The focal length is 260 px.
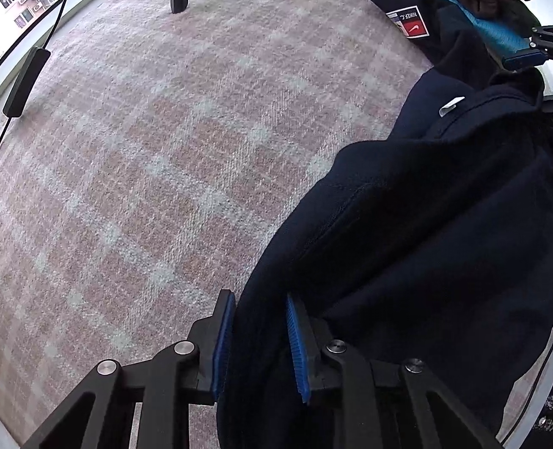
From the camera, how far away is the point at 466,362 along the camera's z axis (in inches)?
4.74

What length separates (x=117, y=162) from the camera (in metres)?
0.145

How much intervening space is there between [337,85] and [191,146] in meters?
0.113

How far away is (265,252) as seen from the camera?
13.3 centimetres

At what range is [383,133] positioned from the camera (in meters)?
0.165

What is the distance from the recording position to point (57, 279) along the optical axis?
0.417 ft

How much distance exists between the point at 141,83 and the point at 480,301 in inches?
11.32

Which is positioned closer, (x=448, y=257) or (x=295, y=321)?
(x=295, y=321)

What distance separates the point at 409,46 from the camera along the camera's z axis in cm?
19.3

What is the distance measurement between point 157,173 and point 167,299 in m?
0.076

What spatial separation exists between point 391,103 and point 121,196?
0.202 m

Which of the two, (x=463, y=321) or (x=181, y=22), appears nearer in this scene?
(x=463, y=321)

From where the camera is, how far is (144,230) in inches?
5.50

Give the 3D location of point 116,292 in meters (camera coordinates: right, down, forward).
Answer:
(-0.095, 0.041, 0.131)

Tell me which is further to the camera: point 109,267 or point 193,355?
point 109,267

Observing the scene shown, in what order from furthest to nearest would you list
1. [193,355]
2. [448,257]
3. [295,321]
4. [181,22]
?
[181,22] → [448,257] → [295,321] → [193,355]

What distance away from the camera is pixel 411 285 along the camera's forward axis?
0.136 meters

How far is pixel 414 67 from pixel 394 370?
24.4 centimetres

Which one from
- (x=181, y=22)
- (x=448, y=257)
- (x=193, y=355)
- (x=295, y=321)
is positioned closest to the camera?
(x=193, y=355)

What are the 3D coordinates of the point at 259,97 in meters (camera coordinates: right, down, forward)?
(-0.011, -0.086, 0.161)

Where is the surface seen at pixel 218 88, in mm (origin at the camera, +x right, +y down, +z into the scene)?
(-39, -95, 160)

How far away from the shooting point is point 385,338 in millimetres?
137

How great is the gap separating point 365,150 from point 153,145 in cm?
13.1
